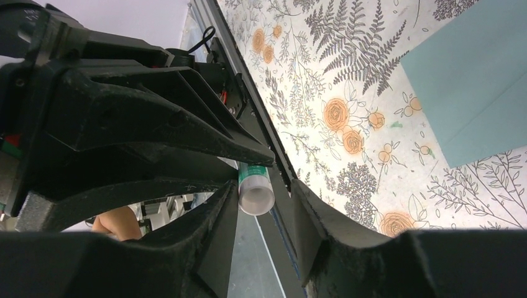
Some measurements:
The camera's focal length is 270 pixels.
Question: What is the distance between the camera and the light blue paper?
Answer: 20.9 cm.

